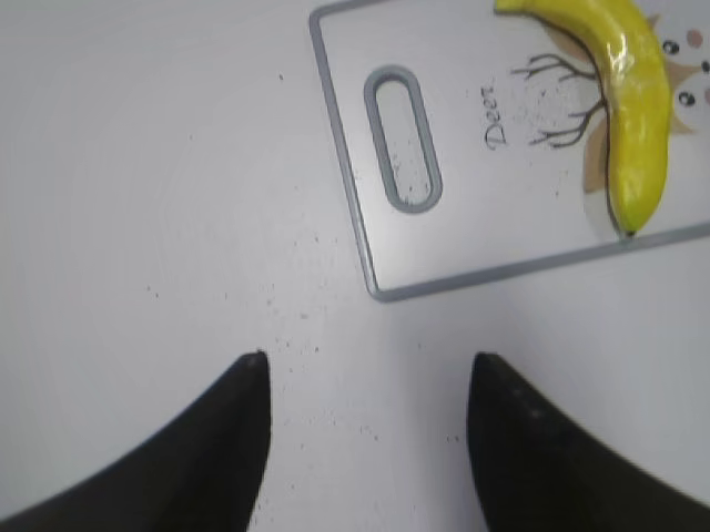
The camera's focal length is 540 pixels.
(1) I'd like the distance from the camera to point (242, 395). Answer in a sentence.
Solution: Point (242, 395) has a depth from the camera of 97 millimeters.
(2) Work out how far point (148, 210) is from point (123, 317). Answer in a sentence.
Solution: Point (148, 210) and point (123, 317) sit about 80 millimeters from each other.
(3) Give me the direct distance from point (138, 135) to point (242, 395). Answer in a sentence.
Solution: Between point (138, 135) and point (242, 395), the distance is 360 millimeters.
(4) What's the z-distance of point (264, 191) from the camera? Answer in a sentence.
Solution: From where the picture was taken, point (264, 191) is about 398 millimeters away.
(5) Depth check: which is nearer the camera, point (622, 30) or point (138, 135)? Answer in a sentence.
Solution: Comparing point (622, 30) with point (138, 135), the nearer to the camera is point (622, 30).
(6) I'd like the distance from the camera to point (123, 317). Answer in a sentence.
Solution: From the look of it, point (123, 317) is 399 millimeters from the camera.
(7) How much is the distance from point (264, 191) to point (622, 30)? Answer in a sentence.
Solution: Point (622, 30) lies at a distance from point (264, 191) of about 260 millimeters.
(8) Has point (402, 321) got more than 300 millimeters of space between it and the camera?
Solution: Yes
